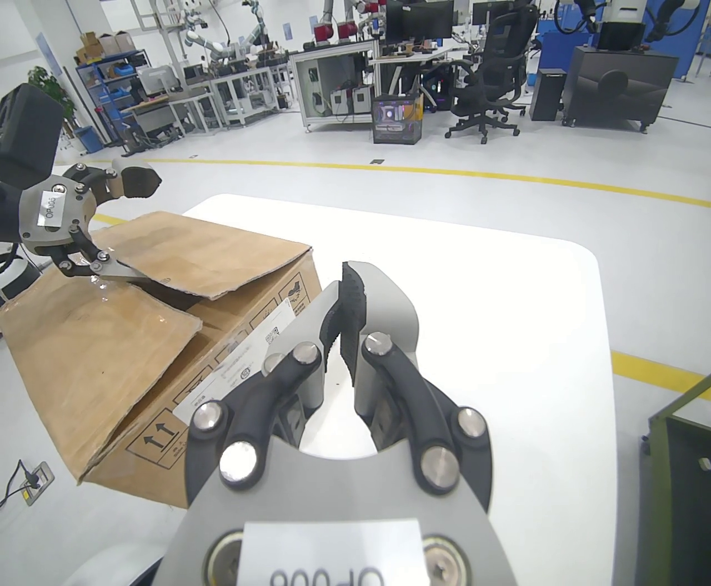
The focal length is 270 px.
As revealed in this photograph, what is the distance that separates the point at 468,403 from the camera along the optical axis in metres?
0.295

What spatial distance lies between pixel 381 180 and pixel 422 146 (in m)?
0.865

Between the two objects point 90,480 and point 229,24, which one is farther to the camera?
point 229,24

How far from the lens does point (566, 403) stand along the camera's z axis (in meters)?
0.274

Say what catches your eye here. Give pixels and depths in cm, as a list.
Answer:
- white label (239,360): 22.9 cm

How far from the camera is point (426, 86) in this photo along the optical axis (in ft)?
11.173

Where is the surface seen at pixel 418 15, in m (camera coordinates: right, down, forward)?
(0.833, -2.944, 2.672)

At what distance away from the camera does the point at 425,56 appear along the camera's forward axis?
8.352 ft

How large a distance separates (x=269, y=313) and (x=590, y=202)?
2.217m

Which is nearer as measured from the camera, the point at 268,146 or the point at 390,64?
the point at 390,64

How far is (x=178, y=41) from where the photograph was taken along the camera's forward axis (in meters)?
4.500

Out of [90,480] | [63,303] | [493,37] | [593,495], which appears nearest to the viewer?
[90,480]

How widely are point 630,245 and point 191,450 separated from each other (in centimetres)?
198.3

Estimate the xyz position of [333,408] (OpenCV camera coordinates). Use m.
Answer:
(-0.012, 0.146, 0.319)

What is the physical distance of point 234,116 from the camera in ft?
14.546

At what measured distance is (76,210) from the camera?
0.246 m

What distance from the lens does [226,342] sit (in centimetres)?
21.3

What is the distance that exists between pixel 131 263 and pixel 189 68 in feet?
19.785
